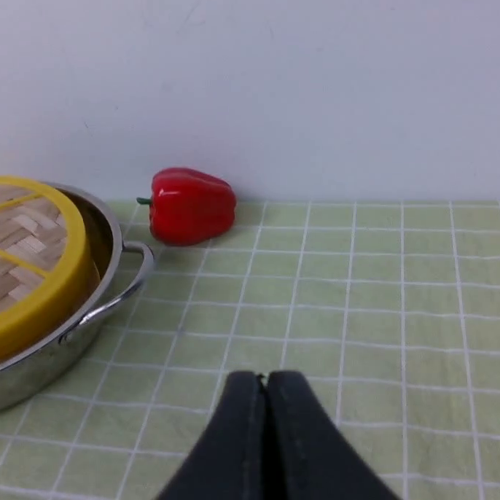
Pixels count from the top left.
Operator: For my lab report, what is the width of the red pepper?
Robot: Maybe 89mm.
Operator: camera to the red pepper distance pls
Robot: It's about 651mm away.
